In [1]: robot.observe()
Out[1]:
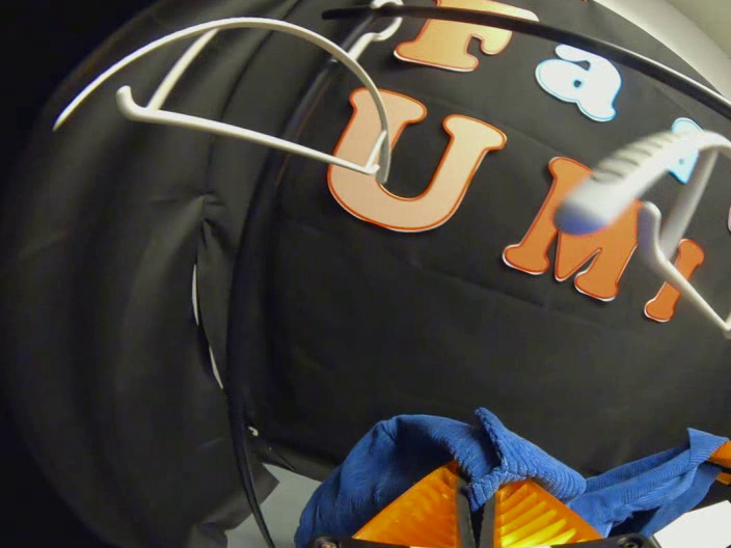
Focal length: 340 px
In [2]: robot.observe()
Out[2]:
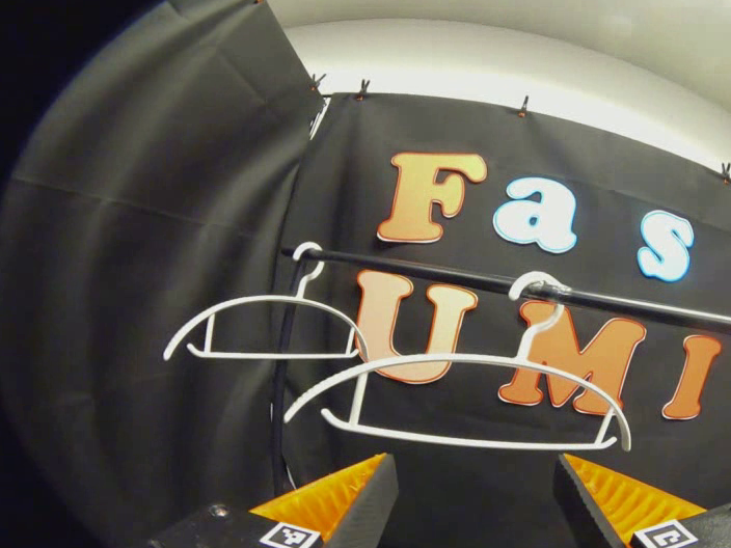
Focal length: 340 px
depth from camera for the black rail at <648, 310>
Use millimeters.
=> 206 millimetres
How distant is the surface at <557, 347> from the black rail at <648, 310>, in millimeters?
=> 513 millimetres
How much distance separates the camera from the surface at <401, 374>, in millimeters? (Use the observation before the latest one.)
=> 792 millimetres
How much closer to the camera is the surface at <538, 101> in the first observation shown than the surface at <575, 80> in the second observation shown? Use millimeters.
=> 260 millimetres
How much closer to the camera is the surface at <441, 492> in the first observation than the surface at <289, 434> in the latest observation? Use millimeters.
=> 868 millimetres
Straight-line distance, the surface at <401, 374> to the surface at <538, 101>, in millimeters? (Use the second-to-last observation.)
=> 794 millimetres
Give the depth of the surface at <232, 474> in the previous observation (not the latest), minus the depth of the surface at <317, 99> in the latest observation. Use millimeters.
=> -245 millimetres
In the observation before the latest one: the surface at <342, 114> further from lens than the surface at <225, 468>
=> no
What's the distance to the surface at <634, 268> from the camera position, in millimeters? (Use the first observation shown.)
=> 599 millimetres
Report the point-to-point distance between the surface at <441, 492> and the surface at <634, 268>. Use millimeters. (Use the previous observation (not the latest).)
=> 800 millimetres
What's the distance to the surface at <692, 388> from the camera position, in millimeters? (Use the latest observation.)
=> 479 millimetres
